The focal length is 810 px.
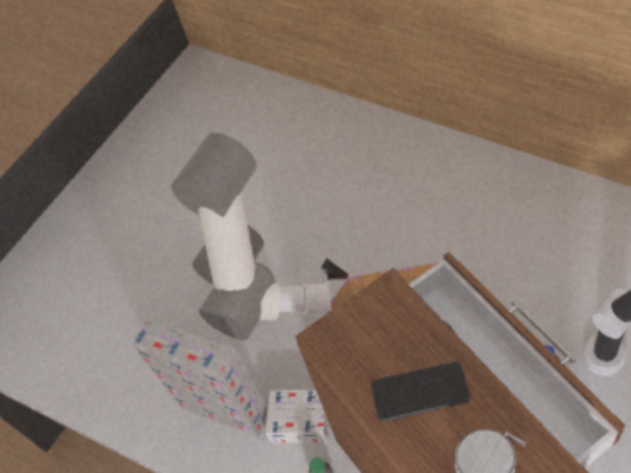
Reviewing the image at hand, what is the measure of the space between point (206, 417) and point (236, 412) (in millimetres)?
154

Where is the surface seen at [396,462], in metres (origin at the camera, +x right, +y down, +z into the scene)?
(0.115, 0.326, 1.147)

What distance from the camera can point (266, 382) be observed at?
175.7 cm

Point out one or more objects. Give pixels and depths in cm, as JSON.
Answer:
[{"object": "box", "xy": [203, 375], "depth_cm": 148.7}, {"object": "phone", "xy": [420, 390], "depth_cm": 119.5}]

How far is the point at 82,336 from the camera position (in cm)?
190.3

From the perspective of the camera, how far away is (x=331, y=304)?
5.510 ft

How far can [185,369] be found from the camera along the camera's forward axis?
150.0 centimetres

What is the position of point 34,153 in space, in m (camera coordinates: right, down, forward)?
(-0.668, -0.194, 2.046)

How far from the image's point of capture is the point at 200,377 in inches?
59.22

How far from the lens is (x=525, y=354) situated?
4.157 ft

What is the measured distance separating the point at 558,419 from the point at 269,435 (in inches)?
25.15

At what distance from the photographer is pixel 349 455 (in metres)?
1.594

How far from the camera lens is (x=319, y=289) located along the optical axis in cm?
160.9
